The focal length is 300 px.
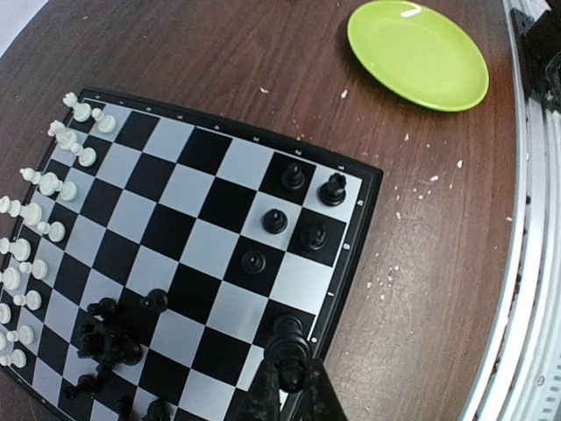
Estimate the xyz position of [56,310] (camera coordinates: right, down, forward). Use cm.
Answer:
(-17.9, 7.0, 17.2)

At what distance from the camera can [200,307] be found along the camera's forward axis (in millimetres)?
177

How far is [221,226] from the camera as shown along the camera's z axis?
19.0cm

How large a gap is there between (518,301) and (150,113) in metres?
0.348

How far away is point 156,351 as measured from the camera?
0.556 ft

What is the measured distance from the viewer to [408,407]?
0.178m

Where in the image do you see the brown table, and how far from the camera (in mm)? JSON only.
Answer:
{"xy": [219, 53], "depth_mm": 245}

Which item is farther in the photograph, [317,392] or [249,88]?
[249,88]

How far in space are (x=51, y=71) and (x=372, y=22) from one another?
1.217ft

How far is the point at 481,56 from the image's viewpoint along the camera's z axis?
0.235m

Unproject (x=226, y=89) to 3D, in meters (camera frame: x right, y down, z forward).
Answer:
(-0.053, -0.111, 0.234)

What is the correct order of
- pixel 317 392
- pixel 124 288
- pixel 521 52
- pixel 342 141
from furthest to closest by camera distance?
pixel 521 52 → pixel 342 141 → pixel 124 288 → pixel 317 392

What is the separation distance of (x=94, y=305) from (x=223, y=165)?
0.129 m

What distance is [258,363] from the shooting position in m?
0.170

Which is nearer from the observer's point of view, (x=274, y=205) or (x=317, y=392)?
(x=317, y=392)

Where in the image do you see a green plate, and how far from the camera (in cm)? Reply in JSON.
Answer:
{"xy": [418, 53], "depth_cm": 24.7}

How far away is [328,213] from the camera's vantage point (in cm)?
19.4

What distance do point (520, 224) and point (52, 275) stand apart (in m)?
0.399

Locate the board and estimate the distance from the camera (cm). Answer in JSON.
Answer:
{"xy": [188, 189], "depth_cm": 19.6}

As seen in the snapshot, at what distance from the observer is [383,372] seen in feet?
0.607
